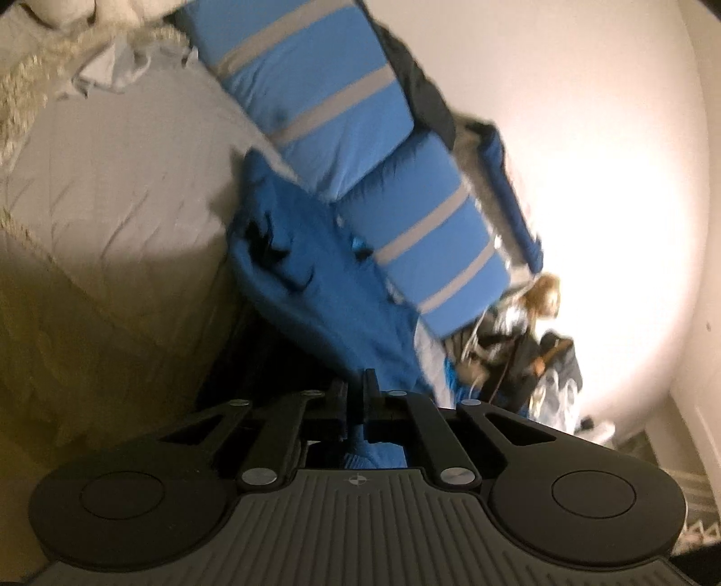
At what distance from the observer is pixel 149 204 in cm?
26.4

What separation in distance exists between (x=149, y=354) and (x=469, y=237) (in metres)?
0.822

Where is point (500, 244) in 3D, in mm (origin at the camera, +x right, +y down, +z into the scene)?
(475, -189, 1028)

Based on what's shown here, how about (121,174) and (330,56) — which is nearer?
(121,174)

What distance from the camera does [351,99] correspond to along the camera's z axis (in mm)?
586

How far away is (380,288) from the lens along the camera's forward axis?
764 millimetres

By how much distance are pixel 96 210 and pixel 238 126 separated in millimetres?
400

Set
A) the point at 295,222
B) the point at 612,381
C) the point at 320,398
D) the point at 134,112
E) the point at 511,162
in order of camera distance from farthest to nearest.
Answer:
the point at 612,381 → the point at 511,162 → the point at 295,222 → the point at 134,112 → the point at 320,398

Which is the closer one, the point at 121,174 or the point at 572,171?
the point at 121,174

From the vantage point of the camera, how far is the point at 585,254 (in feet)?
4.210

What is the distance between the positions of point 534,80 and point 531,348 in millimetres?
936

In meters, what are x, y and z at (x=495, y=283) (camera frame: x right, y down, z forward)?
(0.427, -0.055, 0.971)

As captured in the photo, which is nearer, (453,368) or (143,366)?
(143,366)

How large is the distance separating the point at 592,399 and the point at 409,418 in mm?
3005

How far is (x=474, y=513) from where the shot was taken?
0.048 metres

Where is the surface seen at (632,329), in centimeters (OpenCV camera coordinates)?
(185.7, 19.0, 167.7)

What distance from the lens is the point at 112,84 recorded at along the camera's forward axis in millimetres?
239

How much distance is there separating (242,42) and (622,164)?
4.751 ft

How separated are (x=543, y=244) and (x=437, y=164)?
2.587 feet

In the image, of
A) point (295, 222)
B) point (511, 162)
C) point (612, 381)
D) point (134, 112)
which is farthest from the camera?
point (612, 381)

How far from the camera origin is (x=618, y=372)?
6.567ft

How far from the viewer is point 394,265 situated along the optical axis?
2.750ft

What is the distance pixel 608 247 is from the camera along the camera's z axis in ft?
4.139
